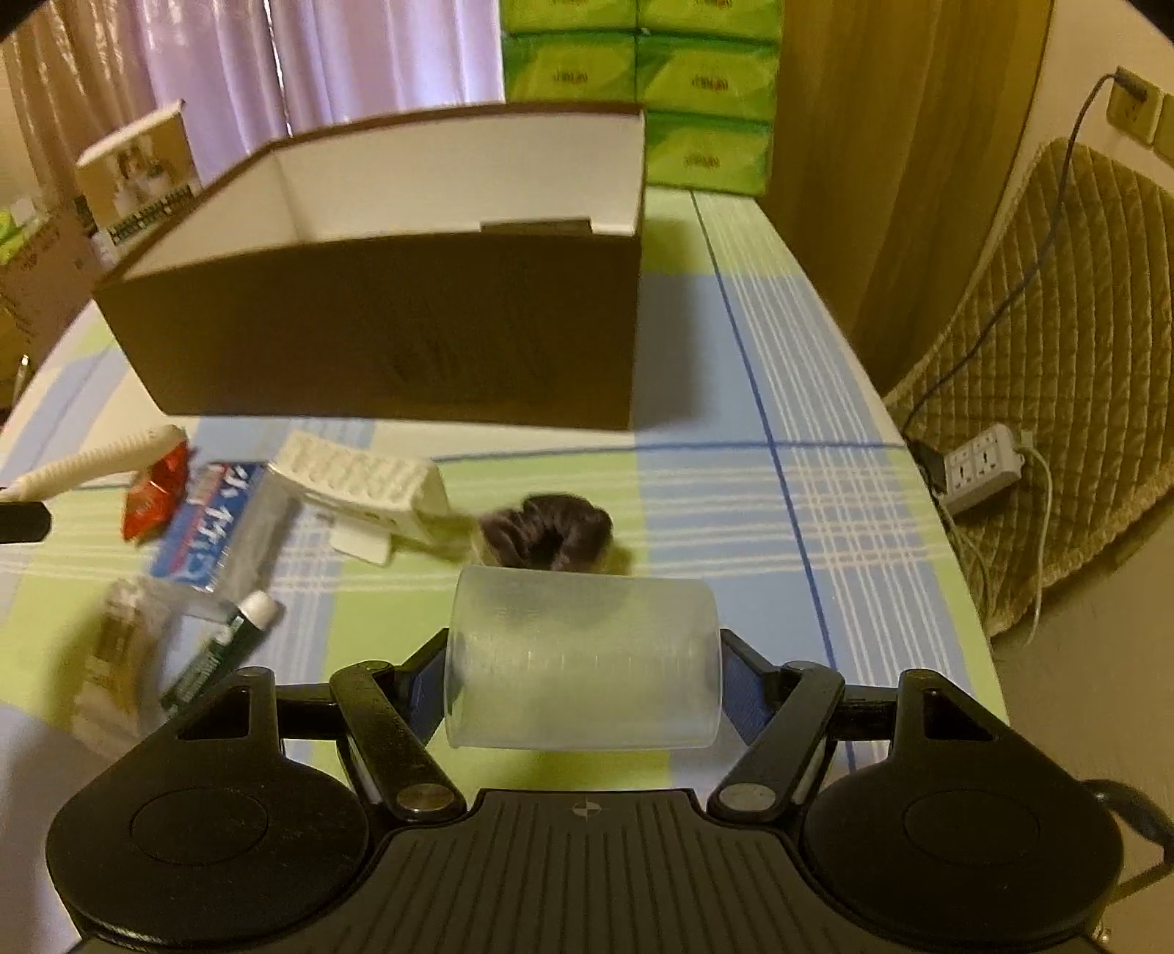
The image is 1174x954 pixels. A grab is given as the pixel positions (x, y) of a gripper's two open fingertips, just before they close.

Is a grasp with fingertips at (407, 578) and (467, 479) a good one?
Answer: Yes

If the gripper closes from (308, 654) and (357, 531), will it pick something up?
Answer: No

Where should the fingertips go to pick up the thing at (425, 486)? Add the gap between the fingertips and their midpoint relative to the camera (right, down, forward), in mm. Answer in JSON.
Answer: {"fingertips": [[413, 562], [452, 488]], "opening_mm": 42, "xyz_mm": [-70, 8, 245]}

